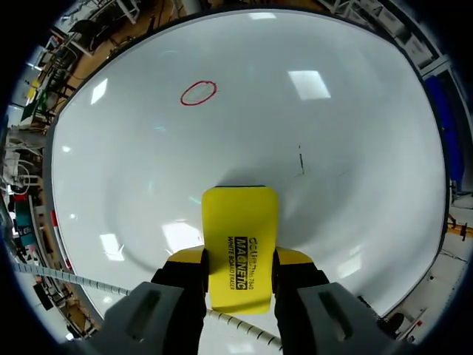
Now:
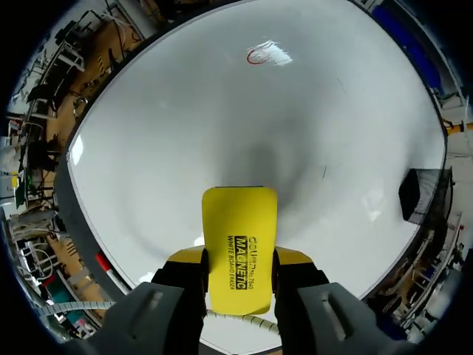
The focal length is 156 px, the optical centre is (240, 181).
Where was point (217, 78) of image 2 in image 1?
[142, 116]
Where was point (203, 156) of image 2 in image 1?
[108, 192]
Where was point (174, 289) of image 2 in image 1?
on the gripper
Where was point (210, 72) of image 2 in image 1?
[142, 104]
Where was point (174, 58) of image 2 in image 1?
[133, 74]
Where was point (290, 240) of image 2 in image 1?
hidden
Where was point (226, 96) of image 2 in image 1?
[138, 142]
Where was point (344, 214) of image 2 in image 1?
hidden
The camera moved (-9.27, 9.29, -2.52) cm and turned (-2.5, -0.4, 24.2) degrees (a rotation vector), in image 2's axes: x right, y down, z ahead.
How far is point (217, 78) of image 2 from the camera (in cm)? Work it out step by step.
Match in image 1: (142, 116)
Lens distortion: too large to triangulate
Depth by eye ≈ 15.1 cm
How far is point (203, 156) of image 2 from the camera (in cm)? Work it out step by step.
Match in image 1: (108, 192)
Lens distortion: too large to triangulate
Depth by eye ≈ 15.7 cm
